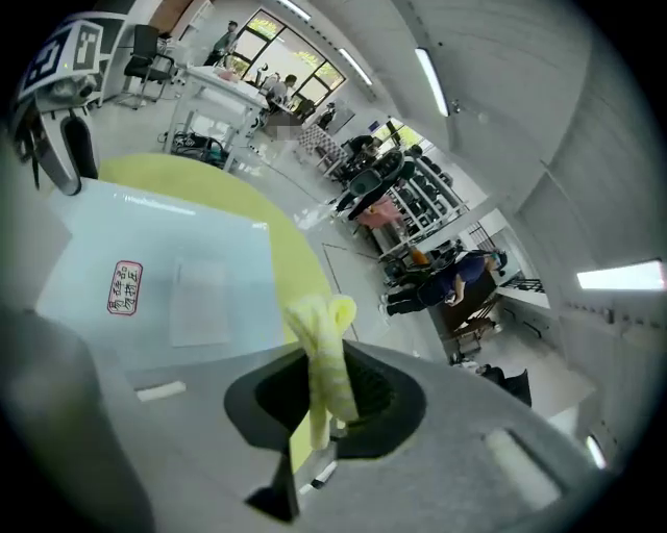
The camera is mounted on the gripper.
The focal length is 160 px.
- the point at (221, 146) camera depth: 1.24 metres
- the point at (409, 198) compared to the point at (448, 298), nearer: the point at (448, 298)
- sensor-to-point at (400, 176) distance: 1.88 metres
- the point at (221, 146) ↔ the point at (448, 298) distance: 2.98 metres
